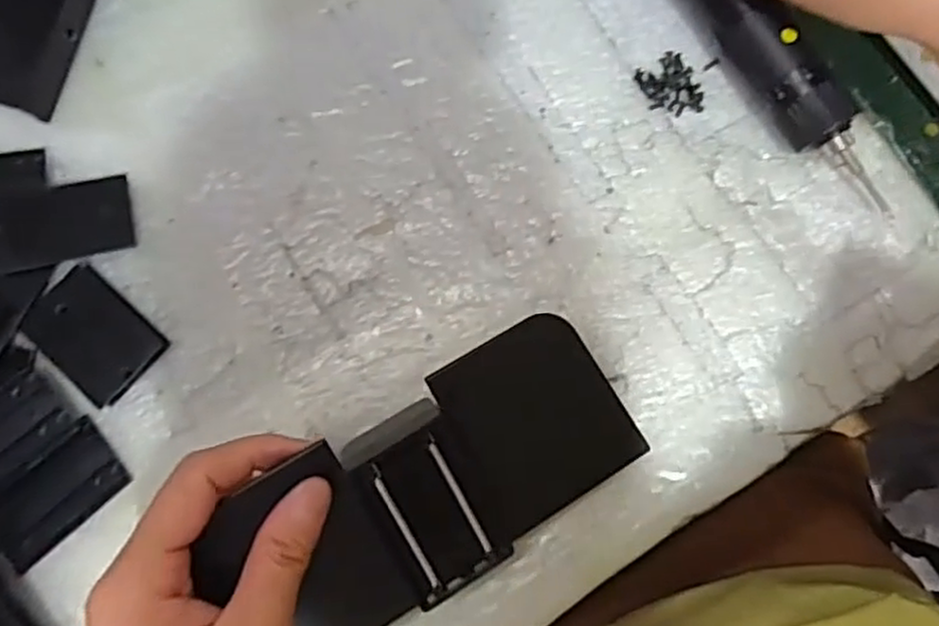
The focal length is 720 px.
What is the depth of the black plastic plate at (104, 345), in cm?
30.9
